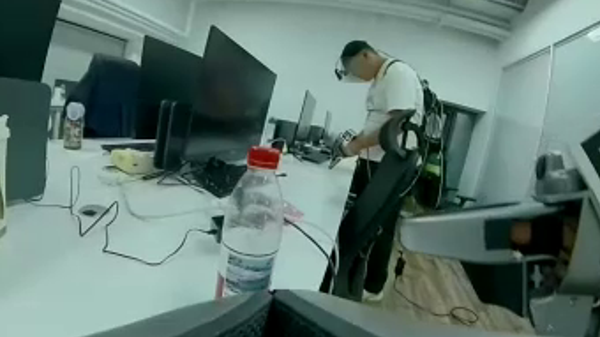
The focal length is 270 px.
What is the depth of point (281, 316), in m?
0.093
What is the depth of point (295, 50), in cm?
368.0
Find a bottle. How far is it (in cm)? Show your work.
Location: (247, 232)
Endpoints: (225, 219), (280, 227)
Span in pixels = √((280 - 225)² + (227 - 219)²) = 56 px
Actual span ≈ 5.7 cm
Distance from the camera = focal length · actual span / span in pixels = 270 · 5.7 / 56 = 27.5 cm
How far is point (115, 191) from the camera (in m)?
0.647
